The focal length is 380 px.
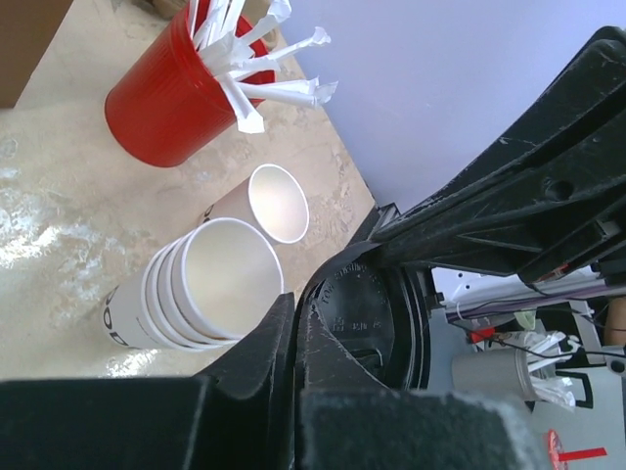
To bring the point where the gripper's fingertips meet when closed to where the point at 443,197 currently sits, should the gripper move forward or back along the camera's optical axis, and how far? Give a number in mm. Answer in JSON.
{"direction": "forward", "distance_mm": 19}

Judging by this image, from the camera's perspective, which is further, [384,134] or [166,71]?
[384,134]

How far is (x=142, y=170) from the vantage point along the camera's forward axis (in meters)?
0.415

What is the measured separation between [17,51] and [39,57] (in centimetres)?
1.8

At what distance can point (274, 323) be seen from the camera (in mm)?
108

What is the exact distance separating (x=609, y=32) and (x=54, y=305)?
0.400 meters

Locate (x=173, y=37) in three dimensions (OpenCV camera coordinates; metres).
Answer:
(-0.124, -0.171, 0.322)

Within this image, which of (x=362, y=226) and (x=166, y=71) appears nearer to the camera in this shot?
(x=166, y=71)

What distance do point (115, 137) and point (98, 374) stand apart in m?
0.237

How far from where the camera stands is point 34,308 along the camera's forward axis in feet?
1.000

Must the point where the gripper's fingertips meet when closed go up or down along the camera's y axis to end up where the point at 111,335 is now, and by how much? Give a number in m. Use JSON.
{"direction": "down", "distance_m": 0.060}

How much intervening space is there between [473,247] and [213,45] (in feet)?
0.808

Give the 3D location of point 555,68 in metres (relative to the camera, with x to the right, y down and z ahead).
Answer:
(0.388, -0.280, 0.620)

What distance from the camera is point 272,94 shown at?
36.4cm

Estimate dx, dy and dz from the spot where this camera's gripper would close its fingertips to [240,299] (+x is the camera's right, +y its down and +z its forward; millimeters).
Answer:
(-53, 23, 148)

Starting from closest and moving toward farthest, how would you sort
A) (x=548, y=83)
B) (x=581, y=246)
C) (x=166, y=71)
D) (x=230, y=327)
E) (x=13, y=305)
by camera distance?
(x=581, y=246) → (x=230, y=327) → (x=13, y=305) → (x=166, y=71) → (x=548, y=83)

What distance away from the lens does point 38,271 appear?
0.314 metres

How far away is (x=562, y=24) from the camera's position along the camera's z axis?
58.9 cm

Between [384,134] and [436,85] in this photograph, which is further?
[384,134]

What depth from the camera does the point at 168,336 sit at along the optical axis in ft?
0.865

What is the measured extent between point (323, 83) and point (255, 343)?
775 mm

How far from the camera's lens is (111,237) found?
1.206ft

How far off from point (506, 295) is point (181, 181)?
651 millimetres

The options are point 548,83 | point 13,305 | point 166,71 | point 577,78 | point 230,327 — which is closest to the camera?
point 577,78

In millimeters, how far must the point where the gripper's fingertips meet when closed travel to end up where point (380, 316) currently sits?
57

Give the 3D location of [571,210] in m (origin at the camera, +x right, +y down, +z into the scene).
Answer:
(0.110, -0.012, 0.164)

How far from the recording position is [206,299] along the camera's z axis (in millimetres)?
296
